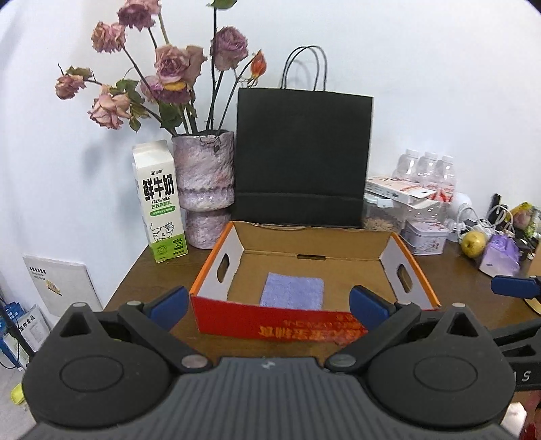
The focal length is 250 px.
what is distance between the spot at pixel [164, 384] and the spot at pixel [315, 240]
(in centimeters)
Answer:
45.7
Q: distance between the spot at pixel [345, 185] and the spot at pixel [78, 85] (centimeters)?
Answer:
55.5
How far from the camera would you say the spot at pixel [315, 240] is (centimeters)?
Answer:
48.9
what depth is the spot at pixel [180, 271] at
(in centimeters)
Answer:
45.5
